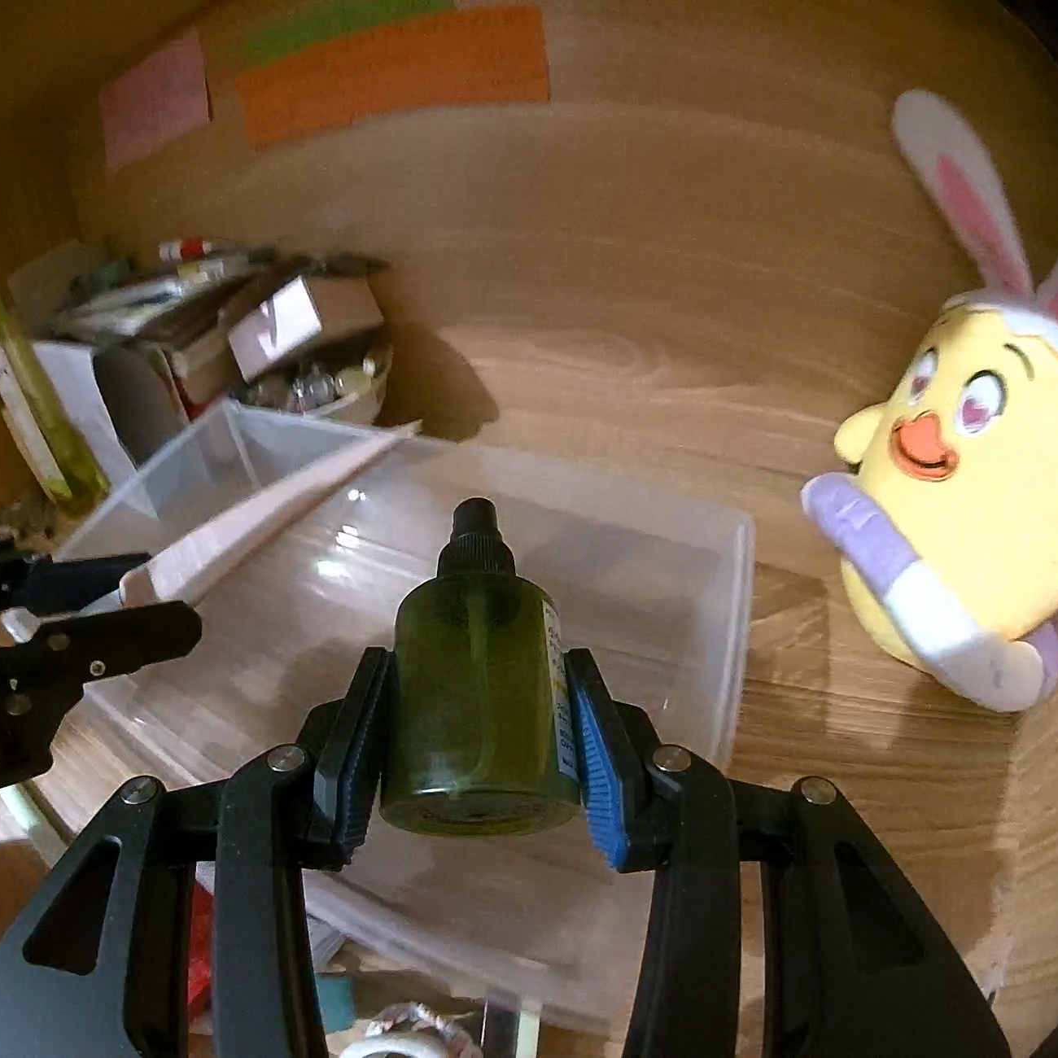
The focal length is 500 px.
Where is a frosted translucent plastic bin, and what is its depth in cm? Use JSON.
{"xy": [647, 570], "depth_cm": 19.2}
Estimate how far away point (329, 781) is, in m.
0.072
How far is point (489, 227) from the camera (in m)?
0.247
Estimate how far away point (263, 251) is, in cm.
29.0
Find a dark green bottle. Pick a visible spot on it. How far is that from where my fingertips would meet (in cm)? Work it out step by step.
Where the fingertips would meet: pixel (477, 678), depth: about 12.9 cm
Dark green bottle: pixel (480, 747), depth: about 8.3 cm
Ahead = object depth - fingertip depth = 8.3 - 12.9 = -4.6 cm
Right of the fingertips: about 0.0 cm
Down from the fingertips: about 0.0 cm
Total distance = sqrt(ahead^2 + right^2 + down^2) = sqrt((-4.6)^2 + 0.0^2 + 0.0^2) = 4.6 cm
